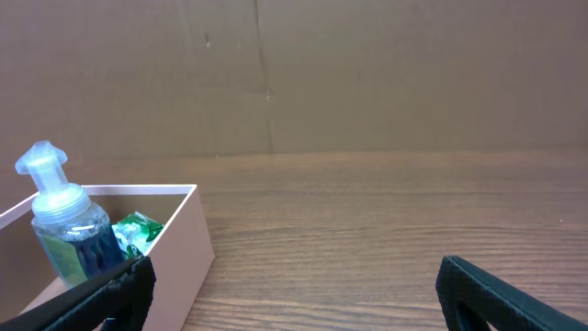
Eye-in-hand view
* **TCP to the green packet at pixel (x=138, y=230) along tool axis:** 15 centimetres.
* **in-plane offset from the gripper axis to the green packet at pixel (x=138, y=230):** Left 14 centimetres and down 10 centimetres.
